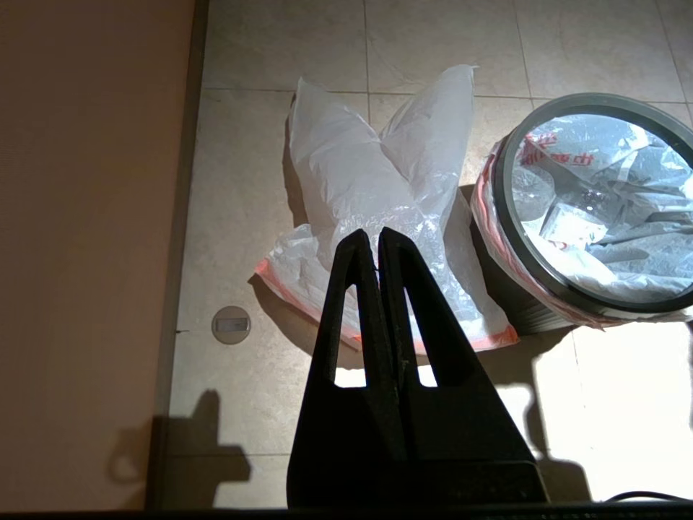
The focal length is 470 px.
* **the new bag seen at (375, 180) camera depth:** 0.62 meters
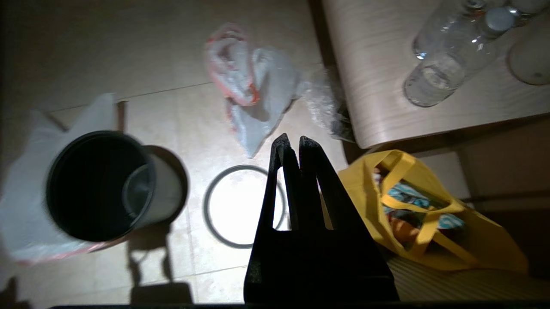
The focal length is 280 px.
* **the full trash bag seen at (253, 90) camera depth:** 0.61 meters
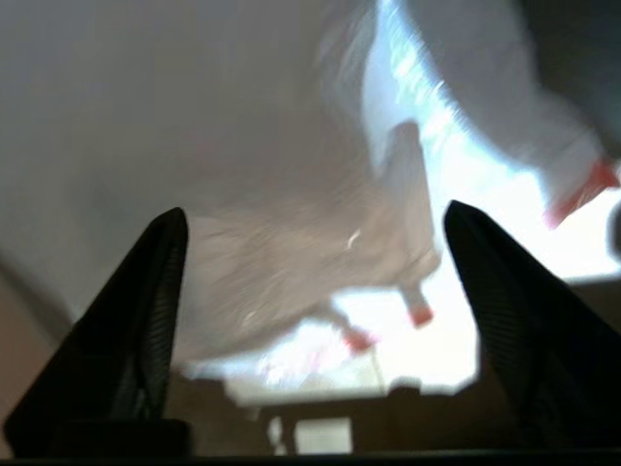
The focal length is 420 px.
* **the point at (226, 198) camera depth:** 0.40 meters
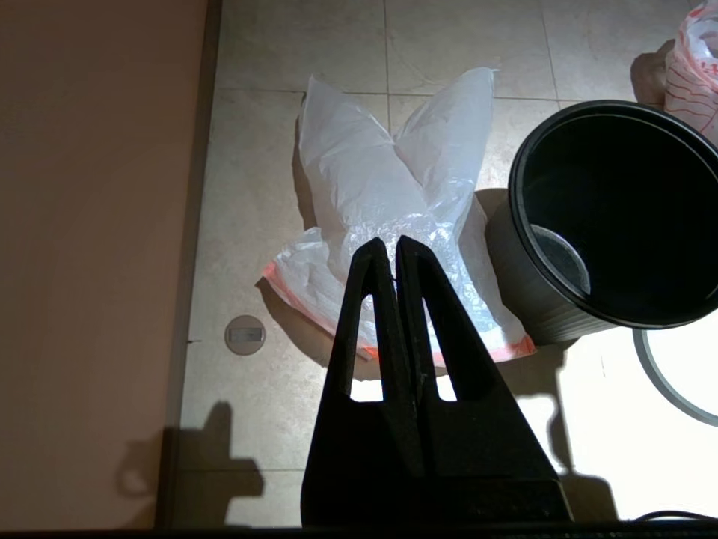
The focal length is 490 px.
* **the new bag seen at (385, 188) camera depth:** 0.62 meters
